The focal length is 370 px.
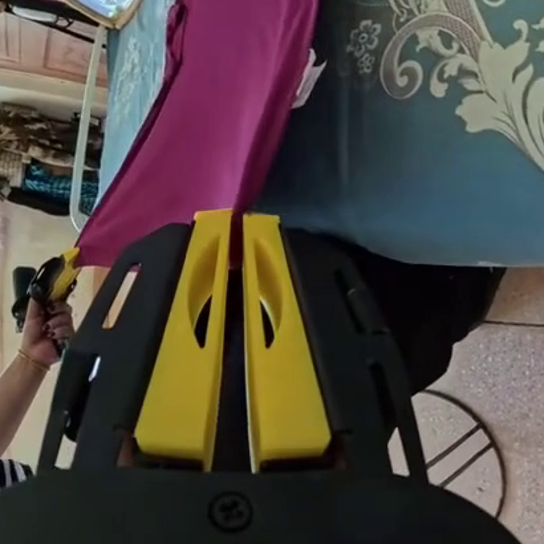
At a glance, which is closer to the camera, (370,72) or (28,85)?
(370,72)

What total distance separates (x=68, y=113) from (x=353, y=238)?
268.6cm

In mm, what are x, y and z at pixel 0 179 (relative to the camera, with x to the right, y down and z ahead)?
(-1881, -600, 2094)

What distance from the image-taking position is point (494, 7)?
195 millimetres

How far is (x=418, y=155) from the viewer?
0.261 metres

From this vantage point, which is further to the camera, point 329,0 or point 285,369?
point 329,0

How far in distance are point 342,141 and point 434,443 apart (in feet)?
2.508

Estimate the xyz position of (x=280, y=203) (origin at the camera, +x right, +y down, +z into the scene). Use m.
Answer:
(0.010, -0.071, 0.390)

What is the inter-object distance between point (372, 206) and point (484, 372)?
0.603 metres

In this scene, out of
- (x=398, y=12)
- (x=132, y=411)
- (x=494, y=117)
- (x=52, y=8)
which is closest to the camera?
(x=132, y=411)

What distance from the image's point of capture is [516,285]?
2.180 ft

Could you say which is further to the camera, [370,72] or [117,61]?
[117,61]

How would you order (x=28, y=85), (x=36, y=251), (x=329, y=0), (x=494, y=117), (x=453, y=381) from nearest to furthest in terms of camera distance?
(x=494, y=117)
(x=329, y=0)
(x=453, y=381)
(x=28, y=85)
(x=36, y=251)

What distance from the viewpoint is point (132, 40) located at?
1035mm

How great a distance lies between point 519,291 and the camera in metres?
0.659

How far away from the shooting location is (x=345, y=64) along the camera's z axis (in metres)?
0.315

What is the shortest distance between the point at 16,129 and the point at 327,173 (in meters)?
2.493

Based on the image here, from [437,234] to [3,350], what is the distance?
11.919 feet

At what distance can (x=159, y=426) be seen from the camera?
6.4 centimetres

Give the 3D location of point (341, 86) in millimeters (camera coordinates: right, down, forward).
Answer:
(69, -170, 320)

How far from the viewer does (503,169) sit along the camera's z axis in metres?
0.210

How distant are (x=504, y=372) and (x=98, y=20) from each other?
5.518 feet

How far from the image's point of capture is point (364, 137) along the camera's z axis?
30.3 cm
